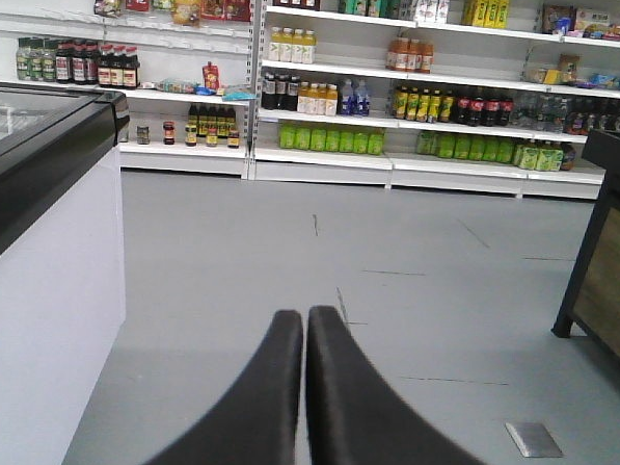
Camera distance of pixel [293, 88] (cm)?
Approx. 315 cm.
Compute the depth of pixel [105, 200] in camera coordinates. Answer in cm.
Approx. 95 cm.
Does pixel [221, 238] lie beyond 100 cm of the camera?
Yep.
How long would a straight line from pixel [105, 200] to pixel [512, 131] be (cm)?
Approx. 294 cm.
what is distance of pixel [224, 212] to the camera
Answer in cm.
Approx. 262 cm.
